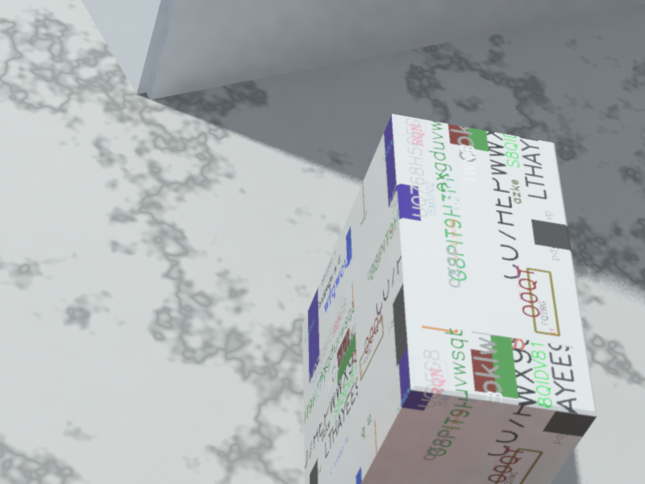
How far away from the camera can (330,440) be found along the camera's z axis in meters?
0.457

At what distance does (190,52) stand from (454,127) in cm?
13.7

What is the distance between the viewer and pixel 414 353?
0.394 m

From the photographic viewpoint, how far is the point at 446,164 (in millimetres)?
439

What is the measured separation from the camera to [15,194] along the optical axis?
0.521 meters

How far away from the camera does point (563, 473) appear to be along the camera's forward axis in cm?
50.8

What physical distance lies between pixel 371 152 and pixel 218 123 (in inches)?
2.17

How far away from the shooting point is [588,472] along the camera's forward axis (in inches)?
20.11

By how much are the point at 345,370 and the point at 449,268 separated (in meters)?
0.054

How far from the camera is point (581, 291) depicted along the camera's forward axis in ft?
1.838

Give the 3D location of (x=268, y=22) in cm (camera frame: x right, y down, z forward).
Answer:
(-1.8, -7.5, 56.3)

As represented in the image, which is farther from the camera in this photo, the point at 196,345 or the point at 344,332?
the point at 196,345

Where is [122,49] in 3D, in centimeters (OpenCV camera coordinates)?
(-6.9, -6.6, 56.6)

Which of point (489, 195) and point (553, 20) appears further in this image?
point (553, 20)

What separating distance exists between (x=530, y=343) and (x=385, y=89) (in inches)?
8.32

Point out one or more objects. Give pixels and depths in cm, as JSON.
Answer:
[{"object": "box", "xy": [448, 319], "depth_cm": 40.4}]

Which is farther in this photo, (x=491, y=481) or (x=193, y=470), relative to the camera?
(x=193, y=470)

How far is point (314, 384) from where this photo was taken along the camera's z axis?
1.600 feet
